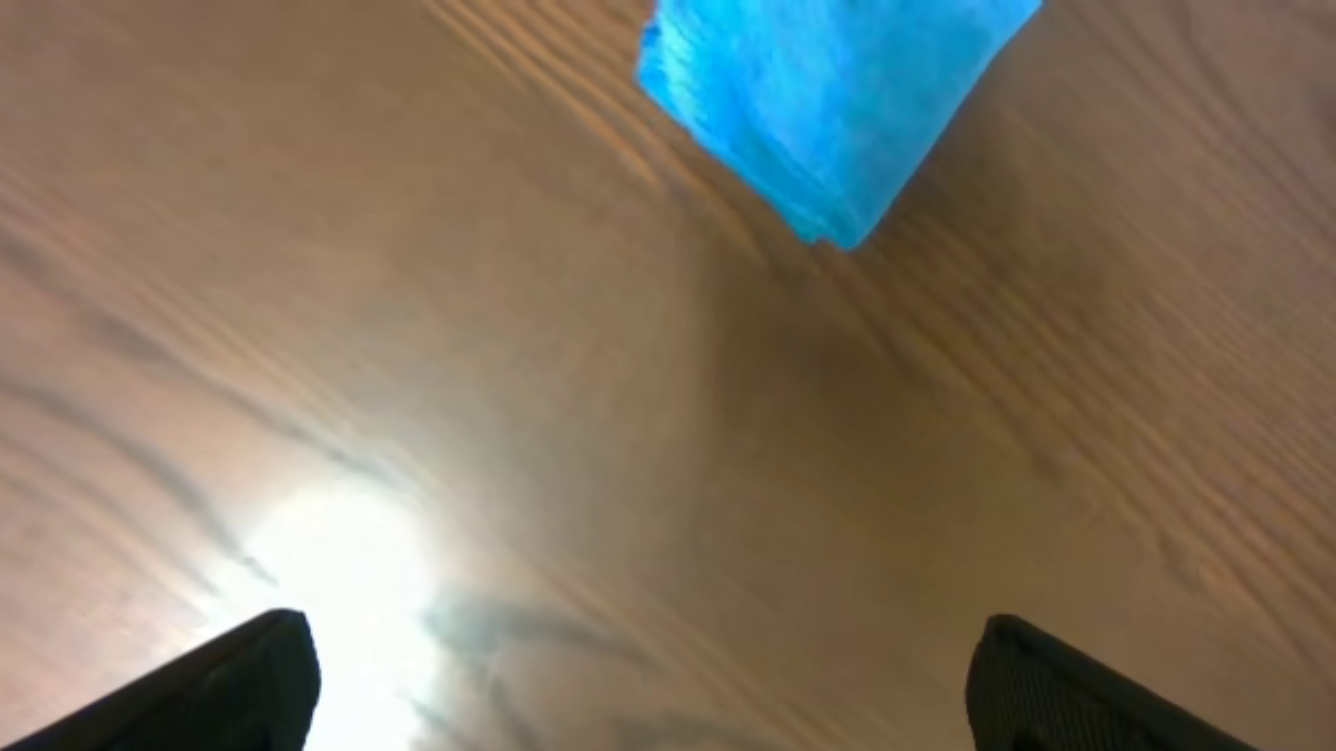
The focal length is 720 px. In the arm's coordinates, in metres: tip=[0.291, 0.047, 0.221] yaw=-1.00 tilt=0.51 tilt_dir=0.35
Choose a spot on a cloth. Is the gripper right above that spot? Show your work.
Cloth: pixel (815, 86)
Spot straight below the gripper: (570, 489)
Offset right in the picture ≈ 0.101 m
Offset up in the picture ≈ 0.175 m
Picture right, in the arm's axes = (cos(yaw), sin(yaw)) = (cos(-1.00), sin(-1.00)) = (0.540, -0.841)
Picture up, in the arm's axes = (-sin(yaw), cos(yaw)) = (0.841, 0.540)
Move = offset right · picture right + offset up · picture up = 0.101 · (0.540, -0.841) + 0.175 · (0.841, 0.540) = (0.202, 0.010) m
Goal = tip + move = (0.291, 0.047) + (0.202, 0.010) = (0.493, 0.057) m
Length of the move = √(0.202² + 0.010²) = 0.202 m
Lined up (within 0.02 m)? 0.202 ≥ 0.02, so no
